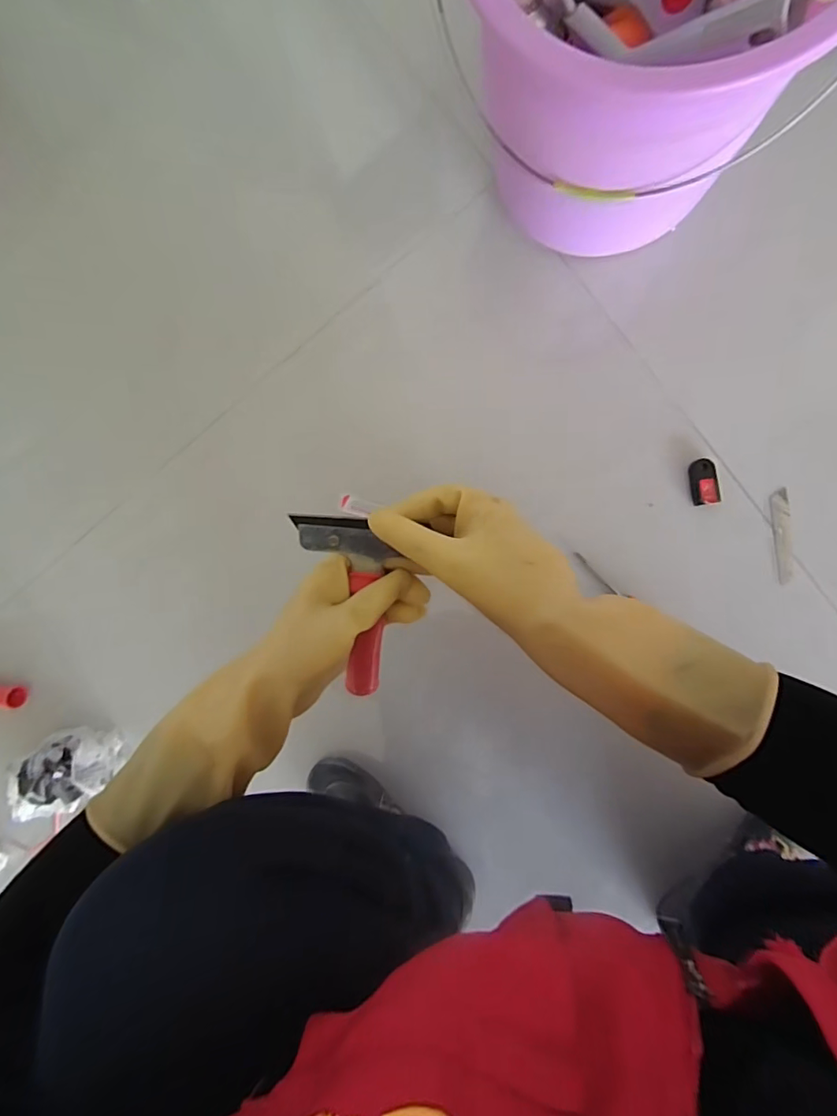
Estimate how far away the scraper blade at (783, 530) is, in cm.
57.2
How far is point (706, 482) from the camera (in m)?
0.564
